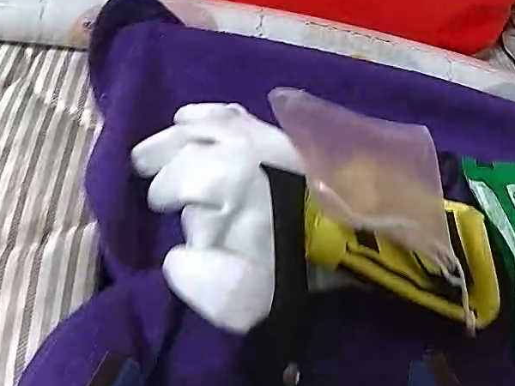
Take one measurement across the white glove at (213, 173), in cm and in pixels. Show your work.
Physical size ≈ 8.3 cm
Edge pixels: (185, 302), (229, 104)
Size in pixels = √((229 − 185)² + (302 − 104)²) = 203 px
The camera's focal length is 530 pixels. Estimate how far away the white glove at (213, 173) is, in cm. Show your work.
Distance from the camera = focal length × physical size / size in pixels = 530 × 8.3 / 203 = 21.7 cm
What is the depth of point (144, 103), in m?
0.242
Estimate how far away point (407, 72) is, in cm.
29.9
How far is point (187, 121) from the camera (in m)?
0.214
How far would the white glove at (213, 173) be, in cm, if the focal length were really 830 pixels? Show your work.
Distance from the camera = focal length × physical size / size in pixels = 830 × 8.3 / 203 = 33.9 cm
